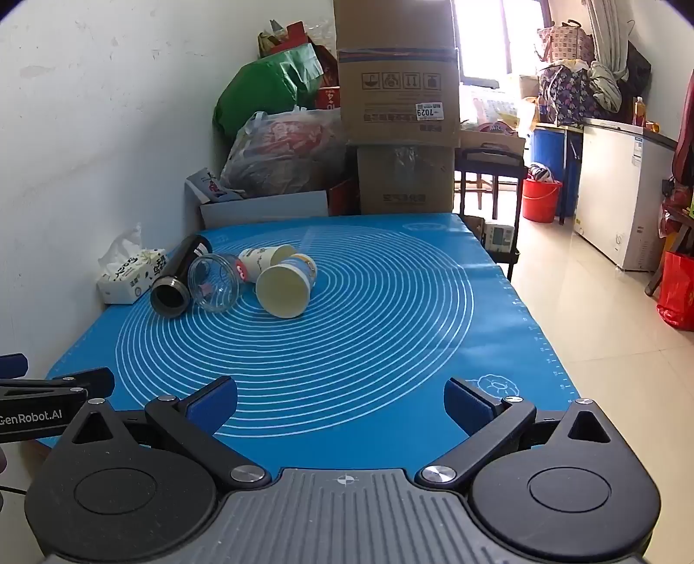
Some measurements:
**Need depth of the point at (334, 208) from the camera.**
78.7 cm

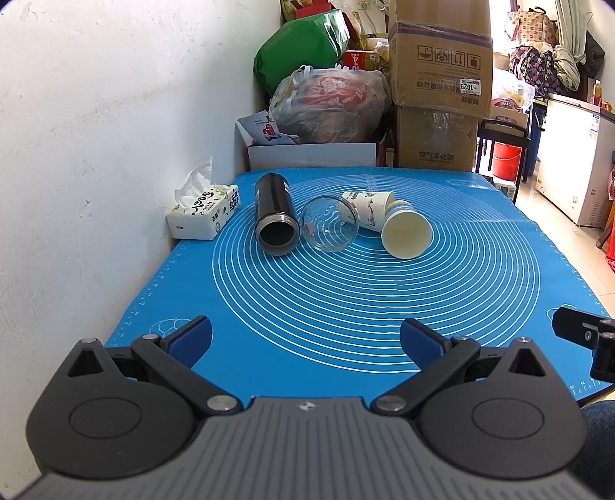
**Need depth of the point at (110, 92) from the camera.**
28.2 cm

